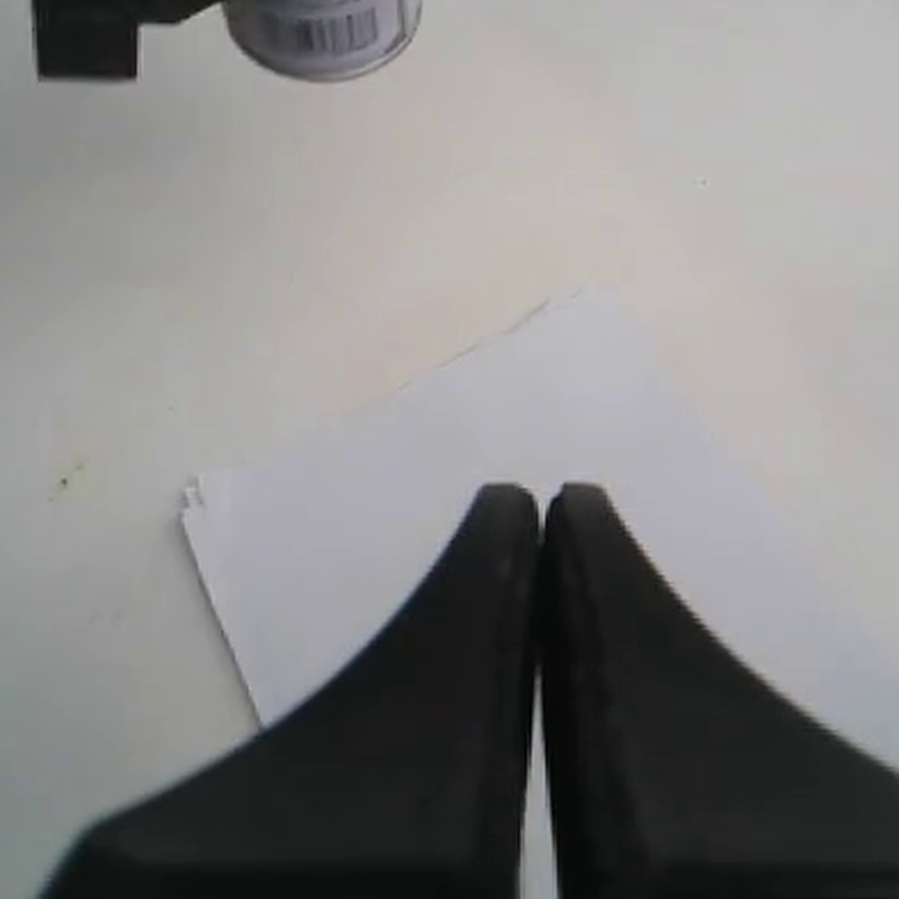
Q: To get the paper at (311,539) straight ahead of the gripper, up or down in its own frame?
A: down
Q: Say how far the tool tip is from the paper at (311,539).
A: around 38.2 cm
